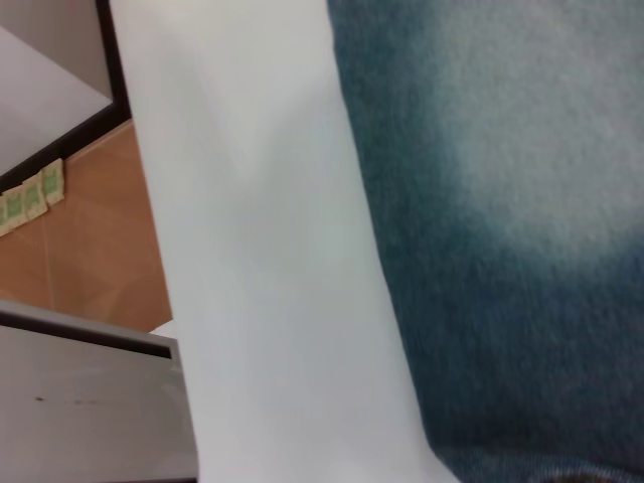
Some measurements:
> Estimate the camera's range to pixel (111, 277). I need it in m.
1.3 m
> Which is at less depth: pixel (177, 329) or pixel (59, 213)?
pixel (177, 329)
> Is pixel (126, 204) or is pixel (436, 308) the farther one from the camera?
pixel (126, 204)
